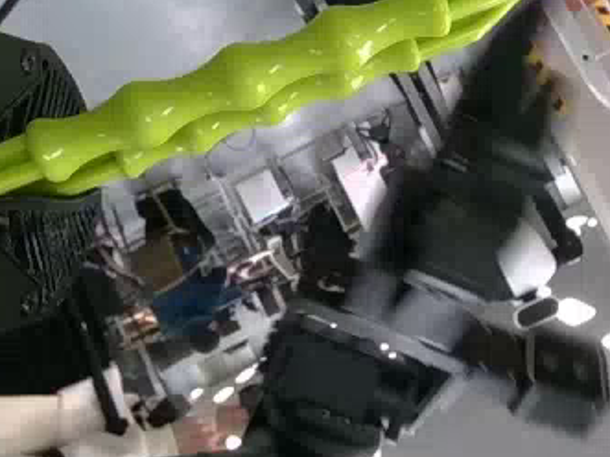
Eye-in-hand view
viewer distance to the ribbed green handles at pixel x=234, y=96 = 6.2 inches.
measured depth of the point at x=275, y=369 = 15.2 inches.
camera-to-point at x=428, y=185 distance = 12.7 inches.
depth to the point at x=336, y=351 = 14.5 inches.
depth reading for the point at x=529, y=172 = 12.3 inches.
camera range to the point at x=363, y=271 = 13.7 inches.
